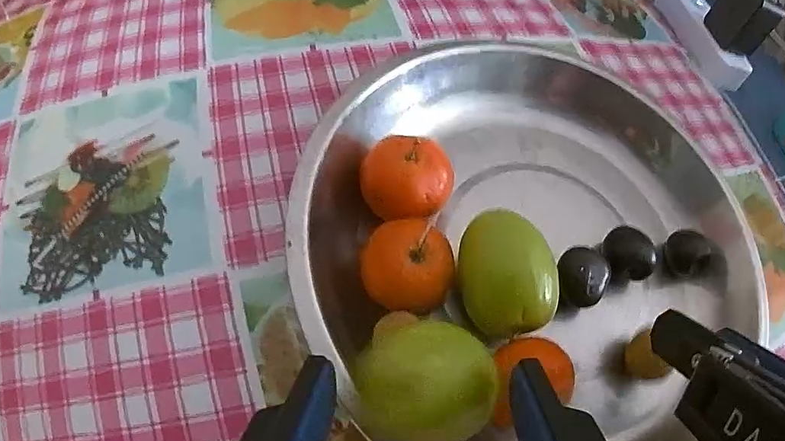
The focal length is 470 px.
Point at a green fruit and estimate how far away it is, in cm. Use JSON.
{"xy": [504, 266], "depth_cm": 17.1}
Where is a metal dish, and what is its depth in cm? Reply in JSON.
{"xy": [543, 135], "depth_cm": 25.1}
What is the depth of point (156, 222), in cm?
18.7
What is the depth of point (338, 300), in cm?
17.1
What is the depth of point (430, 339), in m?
0.129
